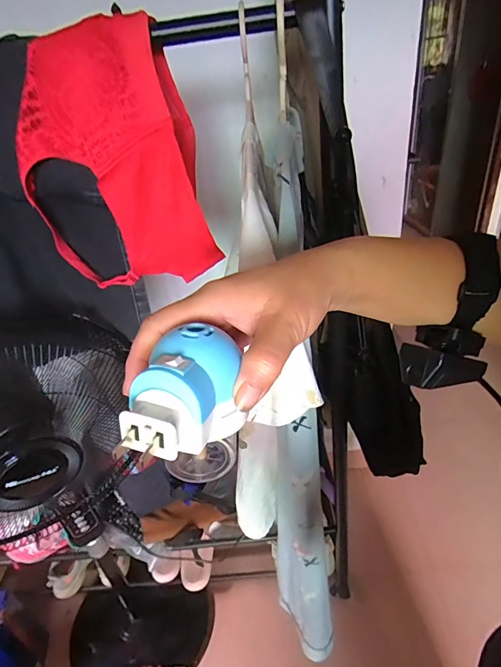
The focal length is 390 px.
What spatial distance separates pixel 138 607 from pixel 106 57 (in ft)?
4.481

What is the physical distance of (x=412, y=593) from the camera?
45.73 inches

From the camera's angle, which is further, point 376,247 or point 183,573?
point 183,573

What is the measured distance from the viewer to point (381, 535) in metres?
1.333

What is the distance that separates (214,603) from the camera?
124.9 cm

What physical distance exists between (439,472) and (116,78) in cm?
148.5

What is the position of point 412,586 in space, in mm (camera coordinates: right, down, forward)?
(489, 763, 1178)

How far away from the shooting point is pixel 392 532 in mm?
1334

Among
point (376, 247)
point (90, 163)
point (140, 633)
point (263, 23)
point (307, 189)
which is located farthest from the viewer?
point (140, 633)

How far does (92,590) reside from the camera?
126.0 cm

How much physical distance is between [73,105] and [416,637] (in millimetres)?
1421

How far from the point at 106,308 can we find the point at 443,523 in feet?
4.211

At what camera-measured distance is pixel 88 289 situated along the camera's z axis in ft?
1.962

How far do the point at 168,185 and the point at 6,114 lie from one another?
0.213 metres

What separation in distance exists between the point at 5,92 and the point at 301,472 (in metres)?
0.615

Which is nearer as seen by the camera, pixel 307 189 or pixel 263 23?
pixel 263 23

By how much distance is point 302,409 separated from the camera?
1.522ft

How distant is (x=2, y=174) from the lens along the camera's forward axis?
1.687 feet

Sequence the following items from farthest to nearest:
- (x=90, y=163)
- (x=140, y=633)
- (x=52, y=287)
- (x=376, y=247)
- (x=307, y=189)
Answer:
(x=140, y=633), (x=307, y=189), (x=52, y=287), (x=90, y=163), (x=376, y=247)

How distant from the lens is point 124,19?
1.481 feet

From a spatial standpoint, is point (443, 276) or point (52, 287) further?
point (52, 287)

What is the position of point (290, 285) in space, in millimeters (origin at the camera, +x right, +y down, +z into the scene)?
(23, -28, 227)

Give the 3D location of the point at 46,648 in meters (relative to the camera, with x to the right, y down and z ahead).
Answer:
(-0.593, 0.915, 1.129)
